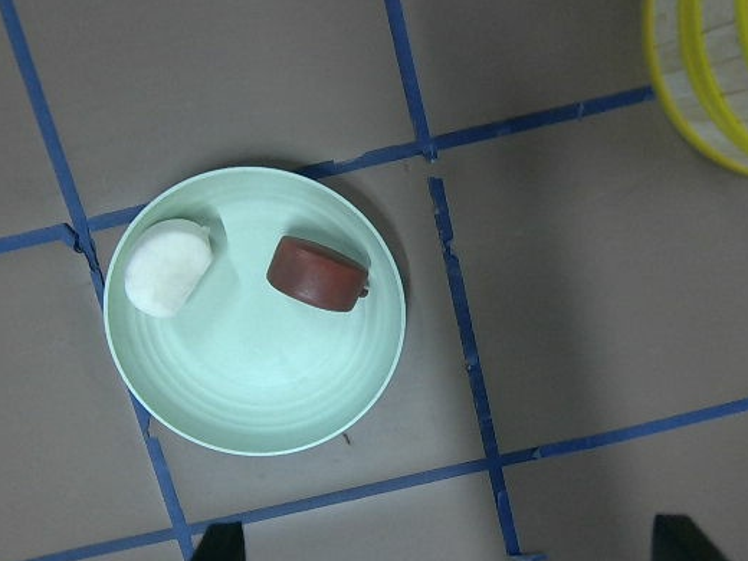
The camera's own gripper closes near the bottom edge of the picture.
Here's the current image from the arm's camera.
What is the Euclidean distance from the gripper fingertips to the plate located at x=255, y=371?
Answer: 31.6 cm
